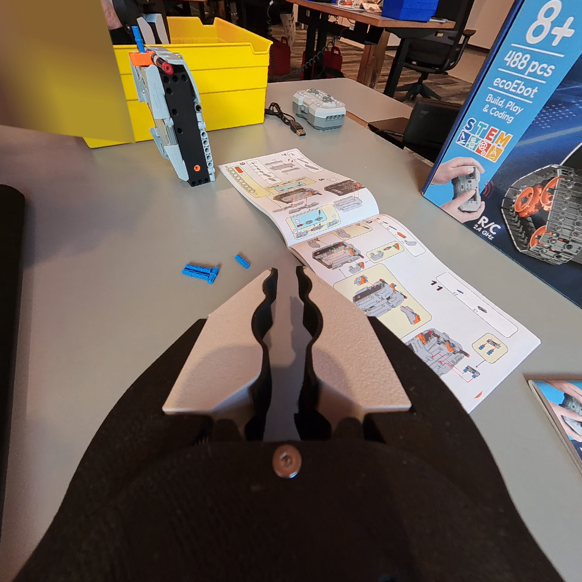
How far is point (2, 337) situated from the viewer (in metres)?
0.161

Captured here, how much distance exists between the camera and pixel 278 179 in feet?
1.017

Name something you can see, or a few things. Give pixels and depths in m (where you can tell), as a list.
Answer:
- USB cable [286, 119]
- single blue pin [242, 261]: 0.221 m
- black-and-grey build [176, 116]: 0.238 m
- open instruction booklet [362, 252]: 0.234 m
- grey electronic block [318, 108]: 0.397 m
- blue product box [519, 142]: 0.213 m

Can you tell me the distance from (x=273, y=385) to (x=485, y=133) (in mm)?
299

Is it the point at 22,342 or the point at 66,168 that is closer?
the point at 22,342

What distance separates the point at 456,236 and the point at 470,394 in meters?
0.179

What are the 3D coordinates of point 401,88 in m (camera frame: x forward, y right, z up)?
(2.666, 1.210, 2.206)

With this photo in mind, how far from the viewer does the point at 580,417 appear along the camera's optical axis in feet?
0.516

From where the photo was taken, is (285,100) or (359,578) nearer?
(359,578)

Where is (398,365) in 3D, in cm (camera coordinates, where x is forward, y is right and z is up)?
(7.6, 3.3, -2.3)

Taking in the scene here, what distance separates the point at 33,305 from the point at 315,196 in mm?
266

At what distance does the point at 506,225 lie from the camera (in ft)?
0.802

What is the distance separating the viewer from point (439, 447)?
5.6 cm

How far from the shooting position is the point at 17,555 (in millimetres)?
109

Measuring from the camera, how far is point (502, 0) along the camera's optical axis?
15.347 feet

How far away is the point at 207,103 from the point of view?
359 millimetres

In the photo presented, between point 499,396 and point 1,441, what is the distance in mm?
301

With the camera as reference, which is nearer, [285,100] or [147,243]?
[147,243]
